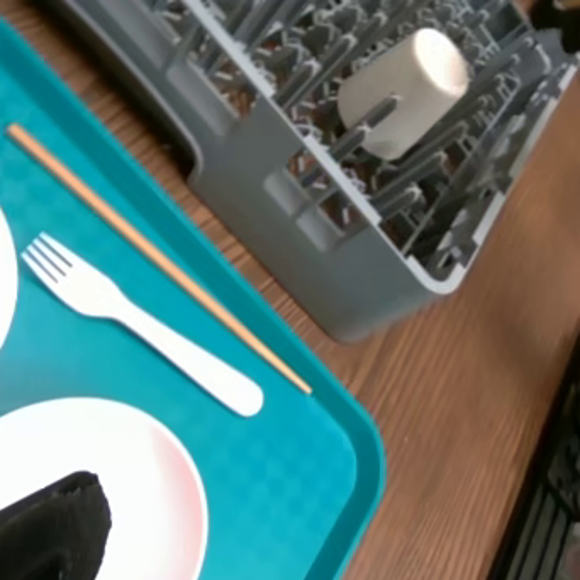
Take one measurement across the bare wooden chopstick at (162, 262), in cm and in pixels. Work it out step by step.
Actual size ~ 23.9 cm
Opposite edges: (9, 126), (308, 392)
Size in the image = sqrt((308 - 9)**2 + (392 - 126)**2) = 400 px
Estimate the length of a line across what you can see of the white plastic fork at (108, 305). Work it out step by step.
Actual size ~ 16.0 cm
Opposite edges: (26, 247), (256, 412)
Size in the image = sqrt((256 - 26)**2 + (412 - 247)**2) = 283 px
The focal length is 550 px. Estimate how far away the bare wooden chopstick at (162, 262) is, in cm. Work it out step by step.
Distance from the camera = focal length * actual size / size in the image = 550 * 23.9 / 400 = 32.9 cm
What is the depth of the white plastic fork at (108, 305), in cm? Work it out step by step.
Distance from the camera = focal length * actual size / size in the image = 550 * 16.0 / 283 = 31.1 cm
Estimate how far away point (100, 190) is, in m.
0.333
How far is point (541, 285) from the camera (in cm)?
63.6
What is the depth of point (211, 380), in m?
0.337
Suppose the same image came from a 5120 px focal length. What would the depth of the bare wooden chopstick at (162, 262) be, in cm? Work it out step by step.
Distance from the camera = focal length * actual size / size in the image = 5120 * 23.9 / 400 = 305.9 cm
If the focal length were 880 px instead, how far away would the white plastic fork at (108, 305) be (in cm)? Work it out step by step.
Distance from the camera = focal length * actual size / size in the image = 880 * 16.0 / 283 = 49.8 cm
